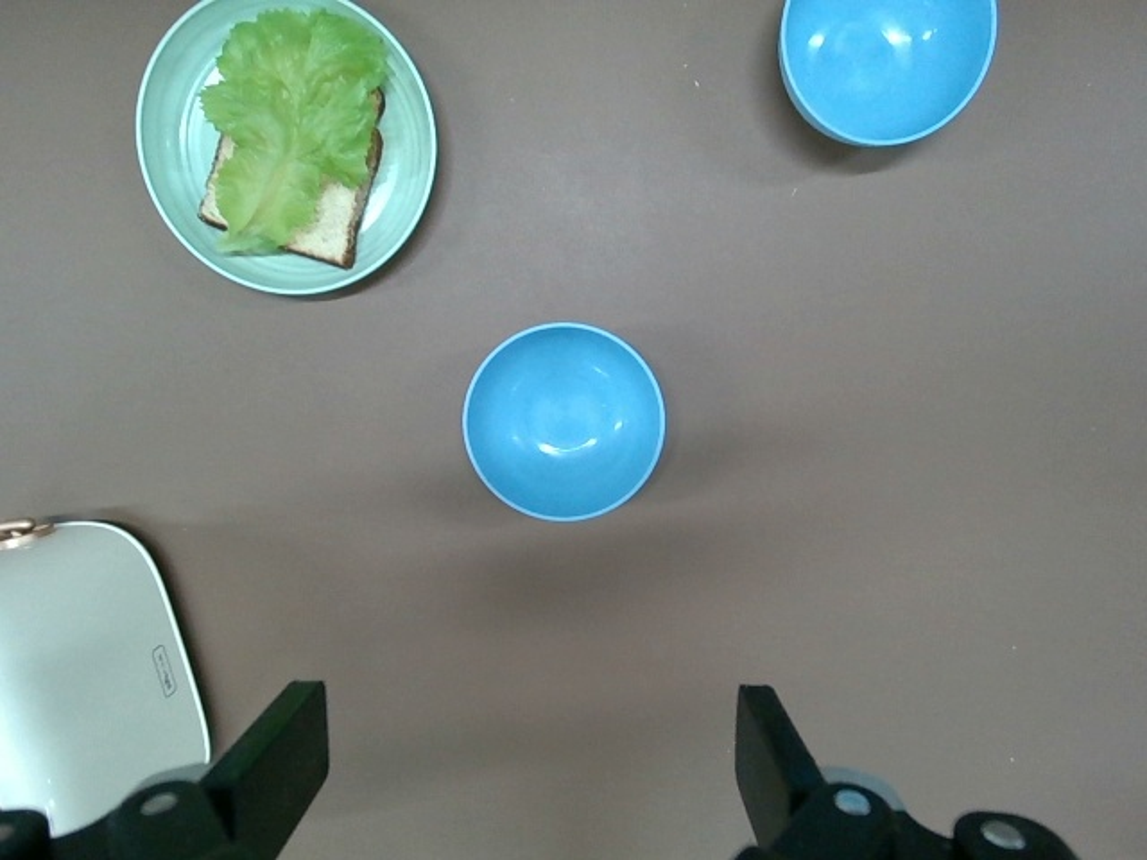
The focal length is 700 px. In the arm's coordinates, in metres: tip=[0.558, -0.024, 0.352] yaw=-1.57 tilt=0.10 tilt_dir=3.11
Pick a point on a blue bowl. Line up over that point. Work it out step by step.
Blue bowl: at (563, 412)
Where the gripper would land: (566, 434)
Gap right in the picture ≈ -0.002 m
Gap up in the picture ≈ 0.016 m
Picture right, in the arm's axes = (cos(yaw), sin(yaw)) = (cos(-1.57), sin(-1.57)) = (0.001, -1.000)
Picture up, in the arm's axes = (-sin(yaw), cos(yaw)) = (1.000, 0.001)
Move = gap right × picture right + gap up × picture up = -0.002 × (0.001, -1.000) + 0.016 × (1.000, 0.001) = (0.016, 0.002) m
Goal = tip + move = (0.558, -0.024) + (0.016, 0.002) = (0.574, -0.022) m
Distance to move = √(0.016² + 0.002²) = 0.016 m
Already lined up (within 0.02 m)? 0.016 < 0.02, so yes
